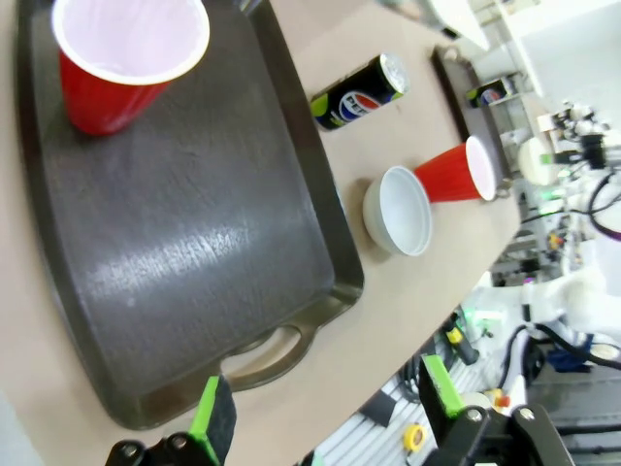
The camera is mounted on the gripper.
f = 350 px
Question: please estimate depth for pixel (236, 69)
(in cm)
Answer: 33.9cm

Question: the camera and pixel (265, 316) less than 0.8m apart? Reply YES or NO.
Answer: YES

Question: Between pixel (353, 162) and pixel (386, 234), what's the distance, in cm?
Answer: 11.2cm

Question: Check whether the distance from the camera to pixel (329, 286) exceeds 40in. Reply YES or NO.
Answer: NO

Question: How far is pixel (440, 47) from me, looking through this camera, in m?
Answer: 0.714m

